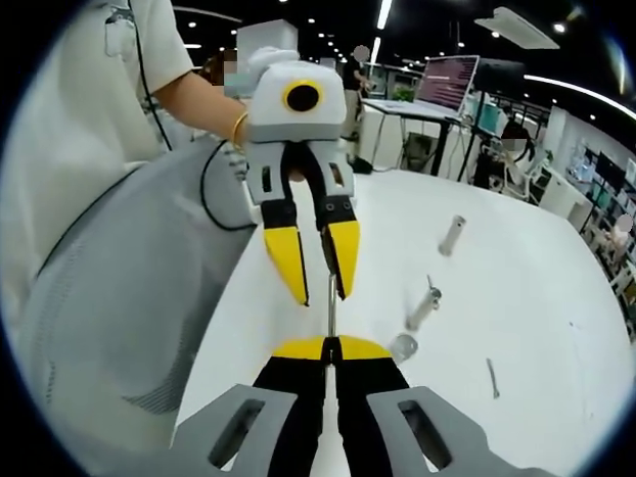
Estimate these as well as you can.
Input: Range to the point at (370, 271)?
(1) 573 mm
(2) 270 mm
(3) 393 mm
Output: (2)
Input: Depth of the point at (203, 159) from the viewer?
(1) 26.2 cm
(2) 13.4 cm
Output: (1)
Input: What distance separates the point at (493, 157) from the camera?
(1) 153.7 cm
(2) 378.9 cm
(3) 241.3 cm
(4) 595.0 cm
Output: (1)
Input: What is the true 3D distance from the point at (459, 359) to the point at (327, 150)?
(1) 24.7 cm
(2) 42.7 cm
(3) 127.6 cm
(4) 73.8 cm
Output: (1)
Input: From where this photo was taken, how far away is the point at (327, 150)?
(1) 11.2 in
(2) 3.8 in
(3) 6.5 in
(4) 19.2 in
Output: (3)
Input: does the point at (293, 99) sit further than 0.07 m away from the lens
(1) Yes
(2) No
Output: (1)
